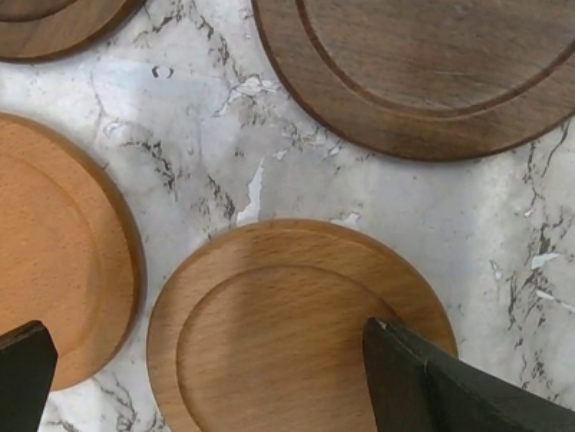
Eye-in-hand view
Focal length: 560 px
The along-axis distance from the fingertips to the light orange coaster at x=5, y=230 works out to 0.034m.
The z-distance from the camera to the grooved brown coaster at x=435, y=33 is 0.127m.
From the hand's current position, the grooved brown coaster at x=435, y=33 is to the right.
